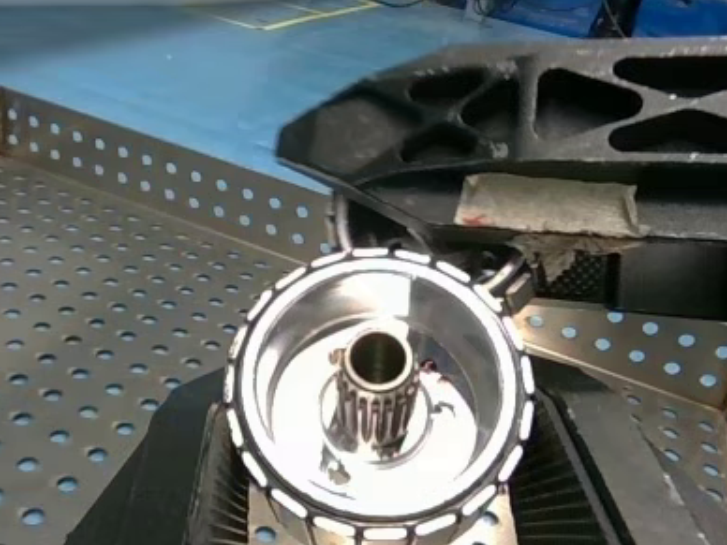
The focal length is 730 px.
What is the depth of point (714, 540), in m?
0.060
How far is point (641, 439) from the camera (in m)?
0.071
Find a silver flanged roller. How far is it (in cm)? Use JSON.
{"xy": [379, 390], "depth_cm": 7.9}
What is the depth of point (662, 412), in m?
0.311
